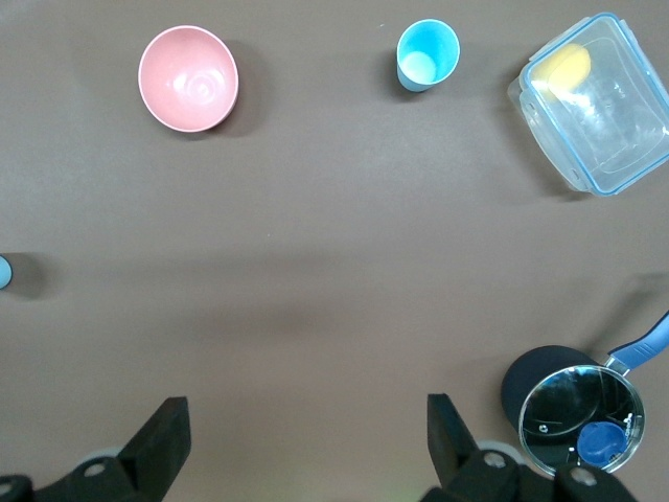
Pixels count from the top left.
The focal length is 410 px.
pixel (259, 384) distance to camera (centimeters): 65.1
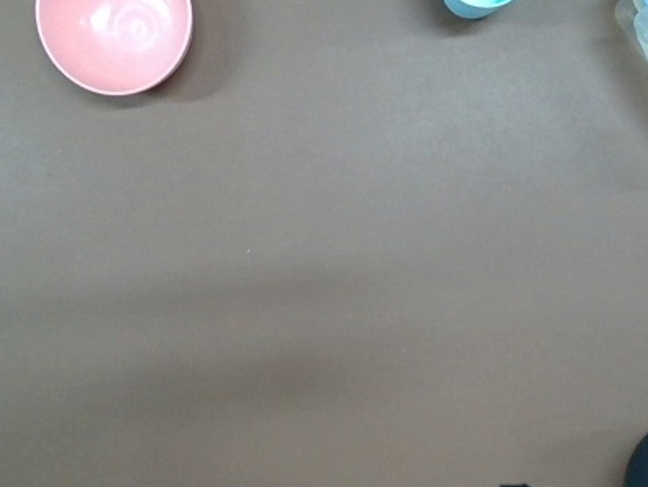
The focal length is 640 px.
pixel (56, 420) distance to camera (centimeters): 65.2
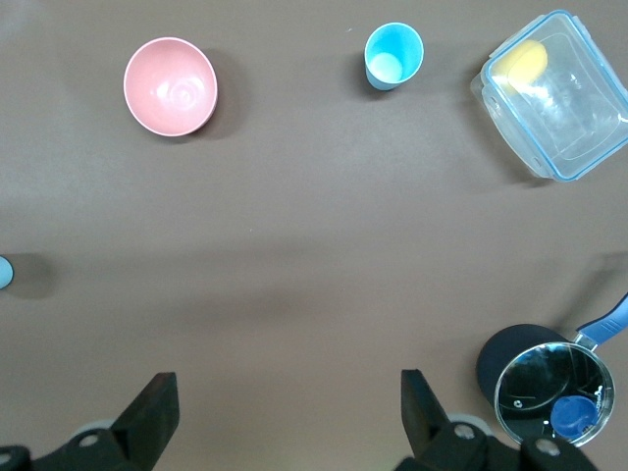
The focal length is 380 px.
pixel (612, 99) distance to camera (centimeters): 52.2
